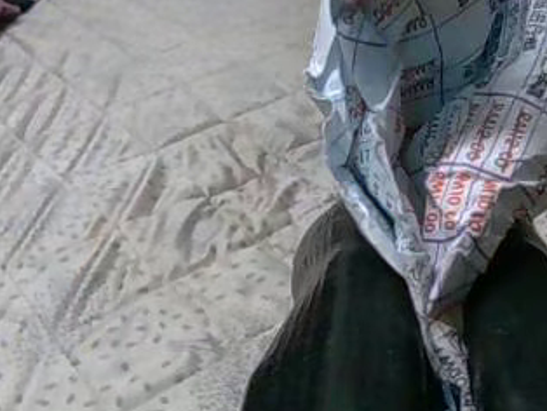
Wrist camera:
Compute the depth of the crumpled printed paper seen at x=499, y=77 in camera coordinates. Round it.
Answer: Approx. 8 centimetres
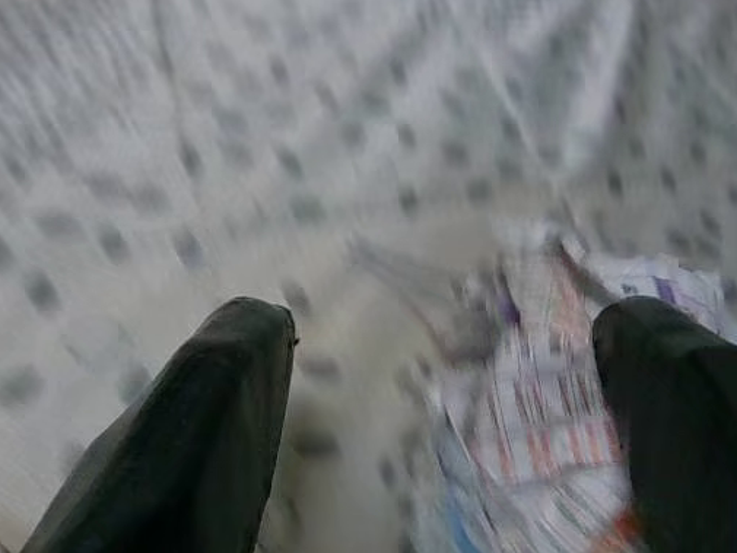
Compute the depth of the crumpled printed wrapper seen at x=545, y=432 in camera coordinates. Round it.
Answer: Approx. 10 centimetres
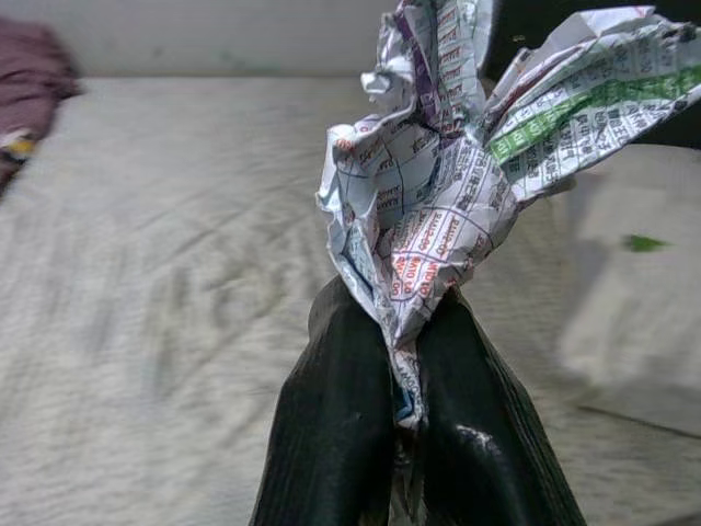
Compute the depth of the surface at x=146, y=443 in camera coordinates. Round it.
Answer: Approx. 44 centimetres
